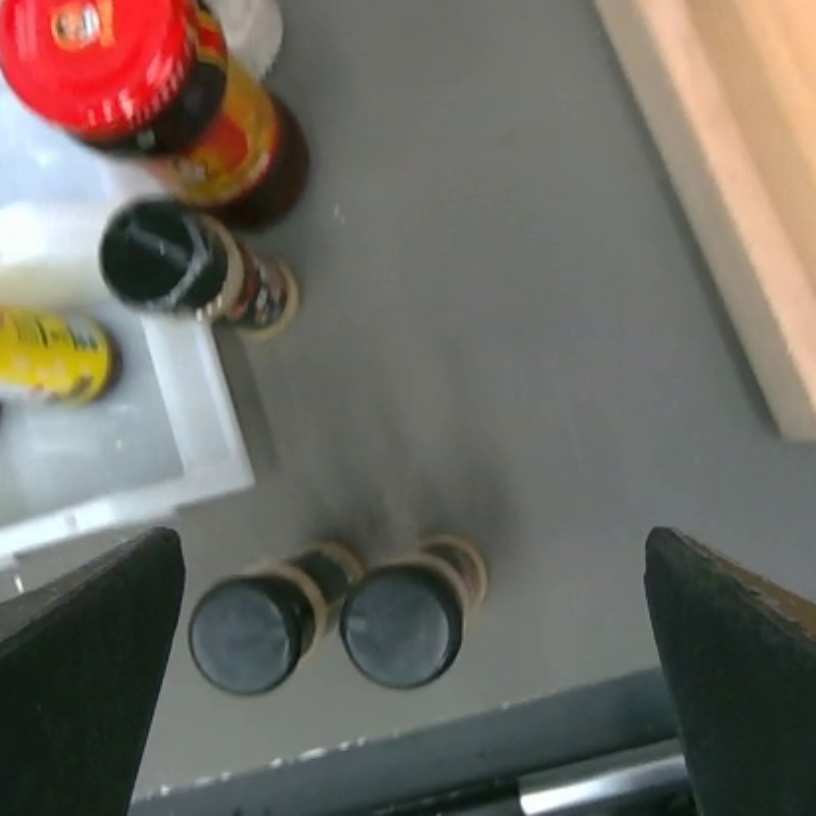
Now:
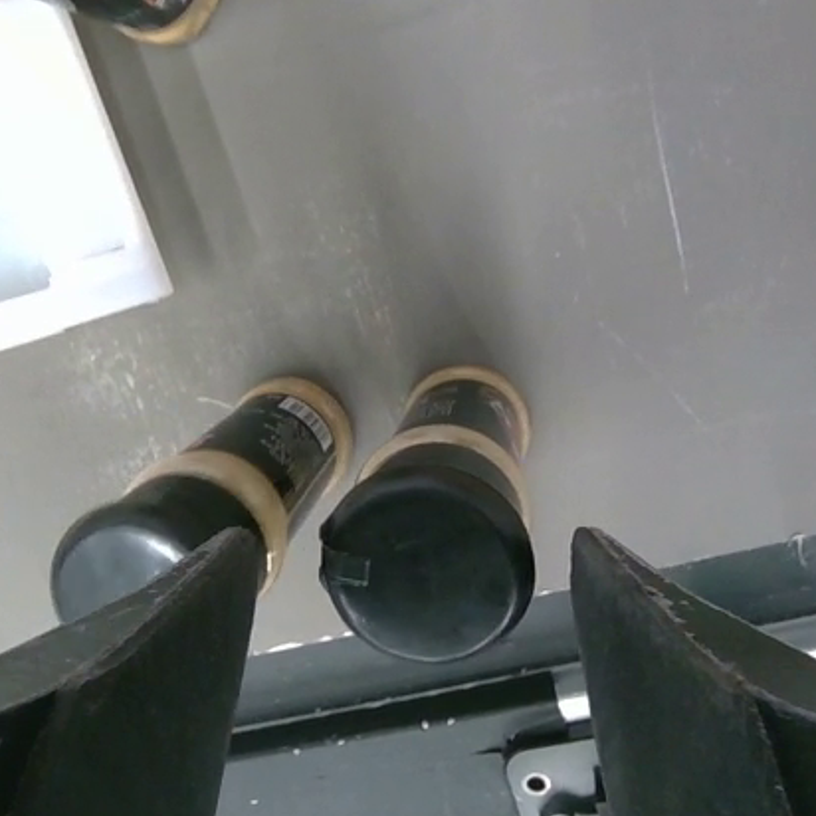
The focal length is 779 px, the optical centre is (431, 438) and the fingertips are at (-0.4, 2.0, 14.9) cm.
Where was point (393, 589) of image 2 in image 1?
[379, 632]
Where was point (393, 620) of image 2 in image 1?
[383, 658]
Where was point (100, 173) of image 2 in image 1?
[219, 412]
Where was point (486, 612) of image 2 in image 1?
[434, 643]
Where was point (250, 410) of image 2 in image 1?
[302, 555]
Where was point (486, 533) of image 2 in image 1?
[434, 602]
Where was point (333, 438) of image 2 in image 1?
[354, 577]
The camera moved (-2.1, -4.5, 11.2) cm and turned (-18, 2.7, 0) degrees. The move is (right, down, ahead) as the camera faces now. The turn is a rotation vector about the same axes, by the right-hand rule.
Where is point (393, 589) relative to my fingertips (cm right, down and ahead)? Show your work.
In image 1: (379, 632)
Lens distortion: small
Without the rotation = (379, 632) rotated by (18, -2.7, 0) degrees = (344, 384)
Parallax in y = 384 − 589 = -205 px
Pixels from centre = 384 − 438 = -54 px
Depth = (focal length × move down − pixels from centre × move ahead) / parallax = (779 × (-4.5) − (-54) × 11.2) / (-205) = (-3505.5 − (-604.8)) / (-205) = -2900.7 / (-205) = 14.1 cm
Right of the camera = (x − centre x) × depth / focal length = (393 − 431) × 14.1 / 779 = -0.7 cm
Down from the camera = (y − centre y) × depth / focal length = (589 − 438) × 14.1 / 779 = 2.7 cm
Offset = (right, down, depth) − fingertips = (-0.7, 2.7, 14.1) − (-0.4, 2.0, 14.9) = (-0.3, 0.7, -0.8) cm
Would closing now pinch that exact spot? yes
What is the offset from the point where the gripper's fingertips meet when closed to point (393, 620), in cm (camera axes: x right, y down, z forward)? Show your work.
In image 1: (383, 658)
Lens distortion: small
Without the rotation = (383, 658) rotated by (18, -2.7, 0) degrees = (348, 408)
Parallax in y = 408 − 620 = -212 px
Pixels from centre = 408 − 438 = -30 px
Depth = (focal length × move down − pixels from centre × move ahead) / parallax = (779 × (-4.5) − (-30) × 11.2) / (-212) = (-3505.5 − (-336)) / (-212) = -3169.5 / (-212) = 15.0 cm
Right of the camera = (x − centre x) × depth / focal length = (393 − 431) × 15.0 / 779 = -0.7 cm
Down from the camera = (y − centre y) × depth / focal length = (620 − 438) × 15.0 / 779 = 3.5 cm
Offset = (right, down, depth) − fingertips = (-0.7, 3.5, 15.0) − (-0.4, 2.0, 14.9) = (-0.3, 1.5, 0.1) cm
Would closing now pinch that exact spot? maybe
